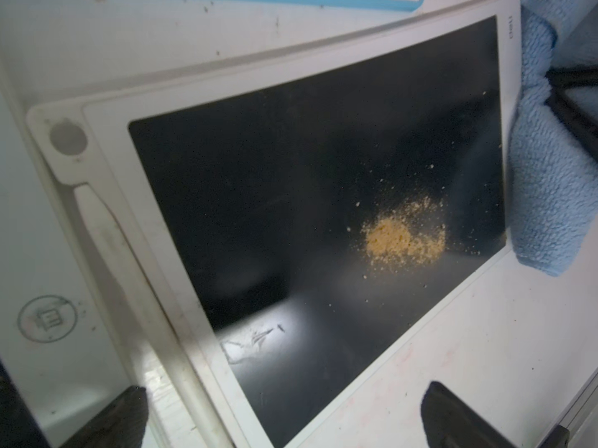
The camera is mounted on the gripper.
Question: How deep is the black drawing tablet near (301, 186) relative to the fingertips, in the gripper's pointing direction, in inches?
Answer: About 2.1 inches.

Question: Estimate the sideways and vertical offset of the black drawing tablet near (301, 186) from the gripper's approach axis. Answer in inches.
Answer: 0.3 inches right, 2.1 inches up.

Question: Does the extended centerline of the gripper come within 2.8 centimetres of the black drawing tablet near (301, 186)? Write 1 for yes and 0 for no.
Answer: 0

